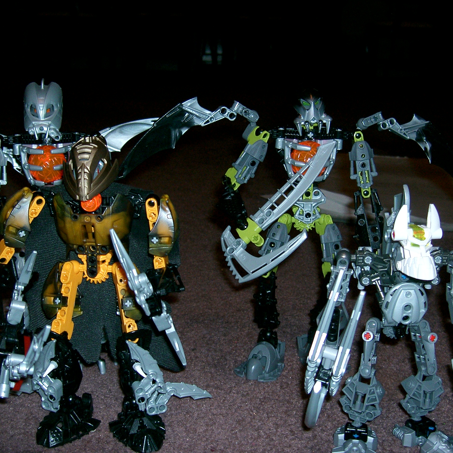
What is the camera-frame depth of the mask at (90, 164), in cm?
45.5
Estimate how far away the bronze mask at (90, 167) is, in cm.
45.5
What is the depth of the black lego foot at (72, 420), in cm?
48.6
